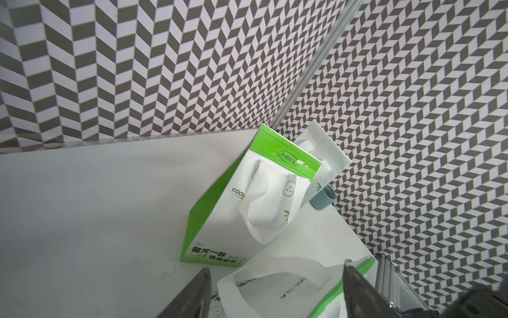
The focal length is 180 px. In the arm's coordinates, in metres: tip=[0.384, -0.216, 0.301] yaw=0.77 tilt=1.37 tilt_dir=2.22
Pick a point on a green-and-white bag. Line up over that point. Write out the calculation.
Green-and-white bag: at (246, 209)
Going straight down, the gripper lands: below the picture
Error right in the picture: about 0.023 m
Error up in the picture: about 0.114 m
Picture right, in the arm's axes = (cos(yaw), sin(yaw)) = (cos(0.77), sin(0.77)) = (0.718, 0.696)
Picture up, in the arm's axes = (-sin(yaw), cos(yaw)) = (-0.696, 0.718)
Move = error right * picture right + error up * picture up = 0.023 * (0.718, 0.696) + 0.114 * (-0.696, 0.718) = (-0.063, 0.098) m
New position = tip + move = (0.384, -0.216) + (-0.063, 0.098) = (0.321, -0.118) m
Length of the move = sqrt((-0.063)^2 + 0.098^2) = 0.117 m
Already lined up (within 0.02 m)? 0.117 >= 0.02, so no
